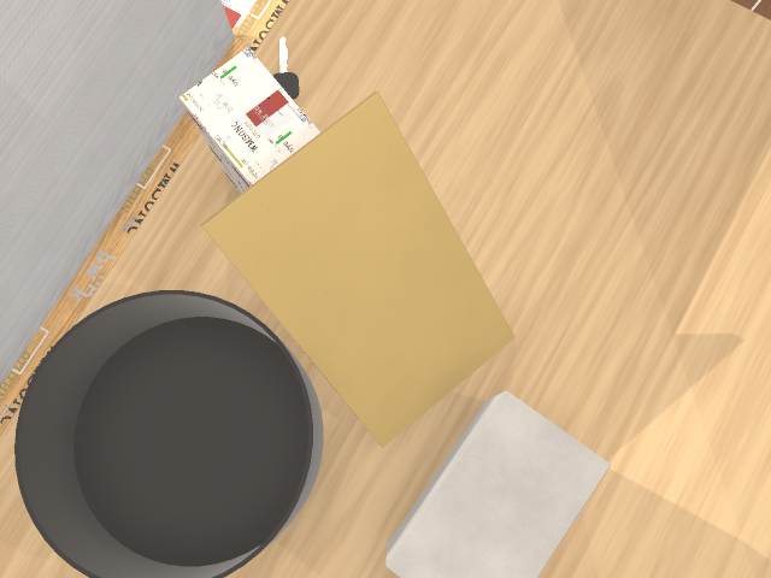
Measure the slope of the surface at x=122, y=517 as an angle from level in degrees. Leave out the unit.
0

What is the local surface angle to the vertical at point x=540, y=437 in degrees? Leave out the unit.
90

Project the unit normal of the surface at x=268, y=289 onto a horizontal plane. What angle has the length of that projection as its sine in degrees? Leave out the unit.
45

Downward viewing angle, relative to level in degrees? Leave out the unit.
79

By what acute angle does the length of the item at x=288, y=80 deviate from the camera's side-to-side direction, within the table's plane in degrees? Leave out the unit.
87

